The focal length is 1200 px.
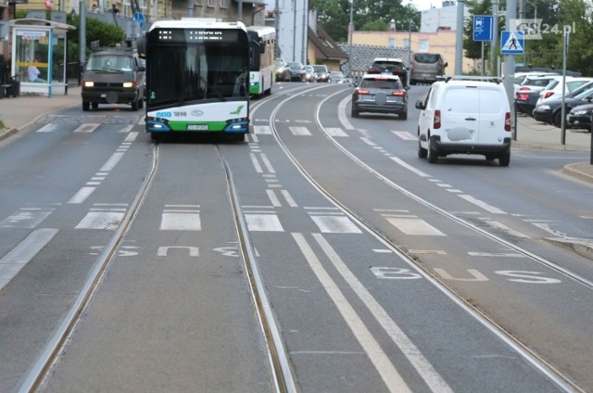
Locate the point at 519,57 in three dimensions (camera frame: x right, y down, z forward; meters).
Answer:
(12.79, -7.95, 68.88)

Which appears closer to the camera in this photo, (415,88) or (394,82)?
(394,82)

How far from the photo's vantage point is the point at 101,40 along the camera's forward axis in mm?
64500

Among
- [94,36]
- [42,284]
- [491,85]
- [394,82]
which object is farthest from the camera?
[94,36]

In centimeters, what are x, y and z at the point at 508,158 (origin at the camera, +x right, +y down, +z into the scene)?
(481, -85, 2725)

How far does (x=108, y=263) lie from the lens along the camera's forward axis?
11.8 metres

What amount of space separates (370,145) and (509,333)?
23553 millimetres

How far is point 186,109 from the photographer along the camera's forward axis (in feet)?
97.1

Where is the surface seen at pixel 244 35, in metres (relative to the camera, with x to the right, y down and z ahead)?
(-1.30, -3.99, 29.78)

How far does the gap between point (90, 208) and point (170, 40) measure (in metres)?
13.0

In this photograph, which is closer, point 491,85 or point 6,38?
point 491,85

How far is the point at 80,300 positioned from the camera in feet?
31.9

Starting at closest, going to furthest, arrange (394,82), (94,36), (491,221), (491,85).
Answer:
1. (491,221)
2. (491,85)
3. (394,82)
4. (94,36)

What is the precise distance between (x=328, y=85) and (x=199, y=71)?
43.6m

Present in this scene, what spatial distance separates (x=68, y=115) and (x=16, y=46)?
8.91 metres

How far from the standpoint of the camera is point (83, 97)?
139 feet

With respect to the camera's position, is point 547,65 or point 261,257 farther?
point 547,65

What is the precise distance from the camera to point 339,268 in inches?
462

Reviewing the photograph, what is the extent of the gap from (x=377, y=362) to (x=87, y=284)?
148 inches

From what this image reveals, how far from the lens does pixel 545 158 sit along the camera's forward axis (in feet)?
98.1

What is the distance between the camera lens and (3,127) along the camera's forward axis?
32.4 m

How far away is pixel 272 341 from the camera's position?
27.1 ft

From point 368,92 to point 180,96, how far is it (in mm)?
14909
